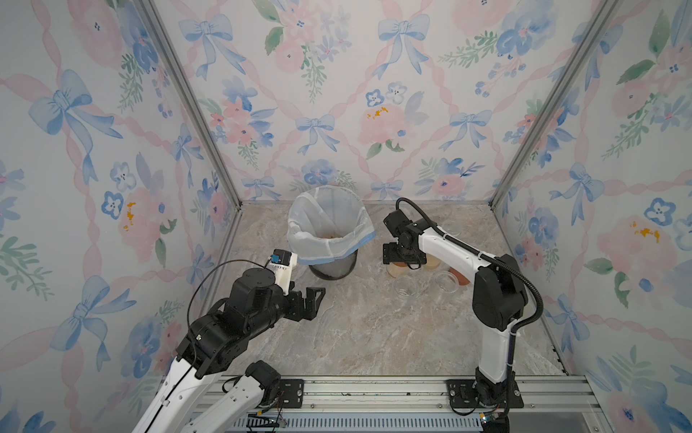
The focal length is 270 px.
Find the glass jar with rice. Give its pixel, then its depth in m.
(403, 285), 0.970 m
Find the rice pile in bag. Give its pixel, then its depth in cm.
(331, 234), 105.3 cm
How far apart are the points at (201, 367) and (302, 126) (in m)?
0.825
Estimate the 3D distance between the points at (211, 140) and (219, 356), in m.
0.853
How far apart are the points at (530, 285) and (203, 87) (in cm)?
105.3
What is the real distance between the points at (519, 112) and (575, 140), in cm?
20.6
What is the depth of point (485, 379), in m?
0.658
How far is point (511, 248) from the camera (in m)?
1.136
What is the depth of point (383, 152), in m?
1.074
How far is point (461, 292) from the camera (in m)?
0.962
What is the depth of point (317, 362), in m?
0.811
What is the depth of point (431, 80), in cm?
86.9
